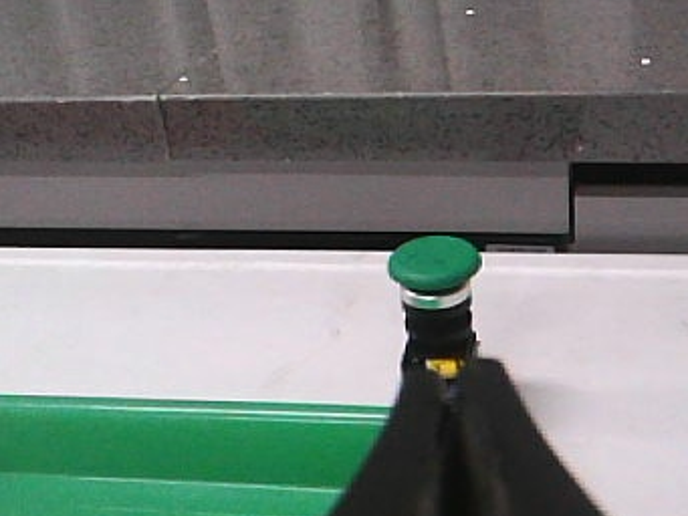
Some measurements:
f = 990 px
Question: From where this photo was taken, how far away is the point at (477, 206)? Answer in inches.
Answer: About 21.9 inches from the camera.

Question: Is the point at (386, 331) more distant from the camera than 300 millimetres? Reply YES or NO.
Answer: YES

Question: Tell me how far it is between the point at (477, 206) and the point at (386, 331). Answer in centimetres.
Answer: It comes to 10.1 centimetres.

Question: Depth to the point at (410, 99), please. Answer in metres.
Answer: Depth: 0.517 metres.

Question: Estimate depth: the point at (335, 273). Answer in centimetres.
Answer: 56.0 centimetres from the camera.

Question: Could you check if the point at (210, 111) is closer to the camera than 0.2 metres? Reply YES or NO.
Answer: NO

